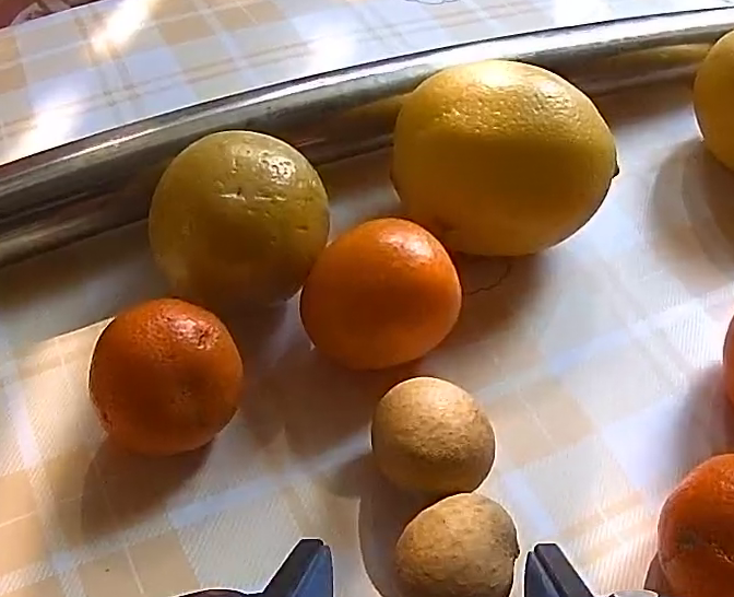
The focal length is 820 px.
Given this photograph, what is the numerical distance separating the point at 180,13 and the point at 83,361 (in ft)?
0.580

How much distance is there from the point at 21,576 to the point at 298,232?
10.3 centimetres

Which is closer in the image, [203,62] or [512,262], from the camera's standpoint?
[512,262]

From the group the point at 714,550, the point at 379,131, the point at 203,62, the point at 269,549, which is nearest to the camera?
the point at 714,550

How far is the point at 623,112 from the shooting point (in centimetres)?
28.7

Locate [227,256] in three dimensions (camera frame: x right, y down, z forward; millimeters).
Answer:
(-33, -10, 190)

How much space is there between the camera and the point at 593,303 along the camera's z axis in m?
0.227

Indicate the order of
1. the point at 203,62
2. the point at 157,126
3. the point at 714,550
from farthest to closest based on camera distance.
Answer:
the point at 203,62, the point at 157,126, the point at 714,550

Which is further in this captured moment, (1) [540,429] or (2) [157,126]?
(2) [157,126]

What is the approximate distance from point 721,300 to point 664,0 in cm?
19.2

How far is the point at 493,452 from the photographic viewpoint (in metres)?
0.178

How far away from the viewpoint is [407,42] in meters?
0.308

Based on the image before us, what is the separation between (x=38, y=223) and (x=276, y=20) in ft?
0.489

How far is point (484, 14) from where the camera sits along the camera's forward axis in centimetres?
32.7

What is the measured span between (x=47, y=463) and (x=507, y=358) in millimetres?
120

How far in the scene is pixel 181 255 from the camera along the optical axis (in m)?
0.191

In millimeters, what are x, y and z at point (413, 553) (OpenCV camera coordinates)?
(9, 51, 157)

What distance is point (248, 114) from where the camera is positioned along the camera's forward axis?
8.93 inches

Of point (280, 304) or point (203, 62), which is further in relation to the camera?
point (203, 62)

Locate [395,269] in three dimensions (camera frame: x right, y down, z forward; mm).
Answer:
(7, -7, 189)

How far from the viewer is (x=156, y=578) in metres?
0.168

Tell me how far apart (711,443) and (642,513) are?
0.031m

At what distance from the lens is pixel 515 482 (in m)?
0.190
